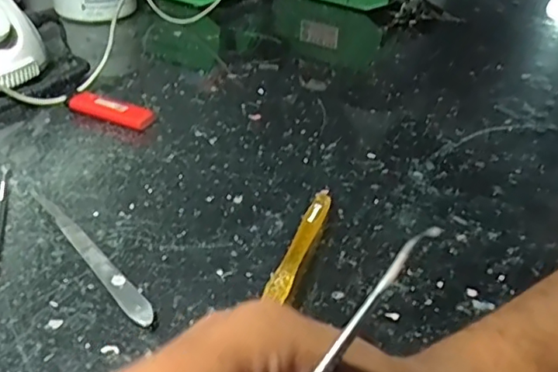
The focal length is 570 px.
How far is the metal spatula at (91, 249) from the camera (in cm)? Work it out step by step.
Endpoints: (30, 189), (152, 324)
Real span ≈ 10.4 cm
Span in pixels = √((152 - 30)² + (324 - 189)²) = 182 px
Depth = focal length · real span / span in pixels = 570 · 10.4 / 182 = 32.6 cm
